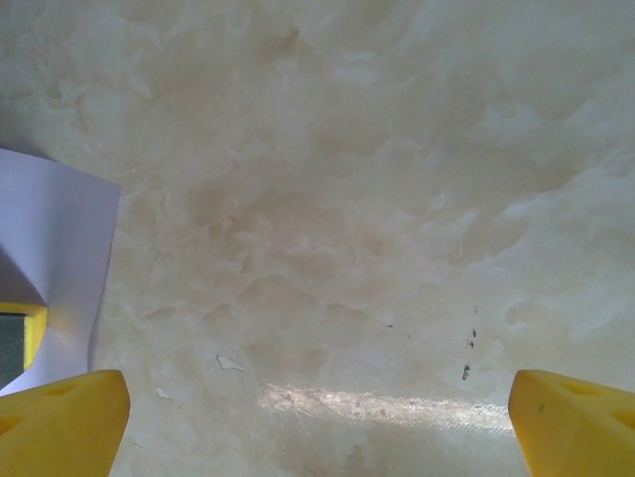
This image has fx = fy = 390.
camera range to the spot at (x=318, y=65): 16.1 cm
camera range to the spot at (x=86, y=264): 23.2 cm
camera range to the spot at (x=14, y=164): 25.0 cm
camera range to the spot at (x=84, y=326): 23.9 cm
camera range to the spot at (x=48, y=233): 24.3 cm
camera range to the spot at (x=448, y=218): 14.8 cm
